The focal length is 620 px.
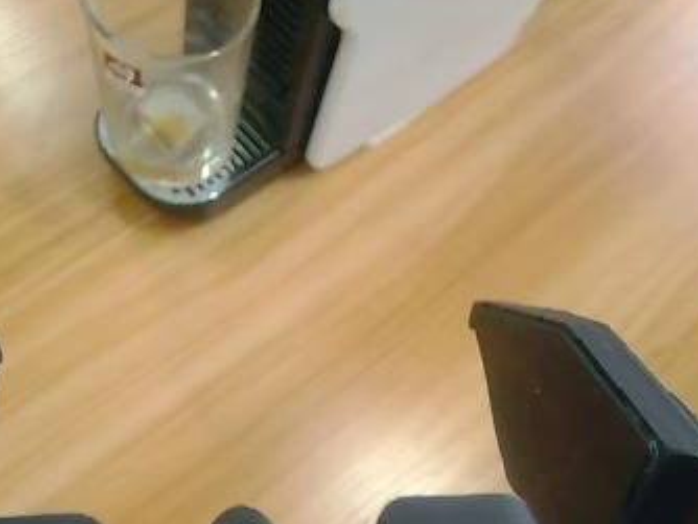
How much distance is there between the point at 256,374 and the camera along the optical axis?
302 mm

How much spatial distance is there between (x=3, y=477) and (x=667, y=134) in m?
0.45

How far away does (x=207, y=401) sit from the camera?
0.944 ft

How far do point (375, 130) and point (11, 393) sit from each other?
244 mm

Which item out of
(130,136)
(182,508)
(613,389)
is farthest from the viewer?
(130,136)

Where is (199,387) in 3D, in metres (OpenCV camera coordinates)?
(-0.072, 0.060, 0.291)

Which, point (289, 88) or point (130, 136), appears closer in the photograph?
point (130, 136)

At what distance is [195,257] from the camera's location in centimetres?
32.5

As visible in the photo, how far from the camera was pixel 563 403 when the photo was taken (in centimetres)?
10.0

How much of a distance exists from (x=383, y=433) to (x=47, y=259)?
192 mm

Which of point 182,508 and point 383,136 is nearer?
point 182,508

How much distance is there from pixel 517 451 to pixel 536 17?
1.408 ft

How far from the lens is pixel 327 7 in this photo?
27.1 cm

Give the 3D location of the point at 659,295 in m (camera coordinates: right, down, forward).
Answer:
(0.174, 0.022, 0.390)

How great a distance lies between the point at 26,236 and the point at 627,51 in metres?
0.41

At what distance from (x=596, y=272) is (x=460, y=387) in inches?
4.54

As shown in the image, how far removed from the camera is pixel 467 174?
1.310ft

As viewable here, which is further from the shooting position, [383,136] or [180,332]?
[383,136]

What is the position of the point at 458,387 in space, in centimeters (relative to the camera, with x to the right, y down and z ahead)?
(5.6, 6.5, 32.8)

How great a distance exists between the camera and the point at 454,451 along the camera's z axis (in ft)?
1.01

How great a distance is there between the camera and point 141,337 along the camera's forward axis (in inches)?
11.63

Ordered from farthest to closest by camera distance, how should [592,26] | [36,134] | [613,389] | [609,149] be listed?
[592,26], [609,149], [36,134], [613,389]

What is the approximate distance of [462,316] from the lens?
1.148 feet
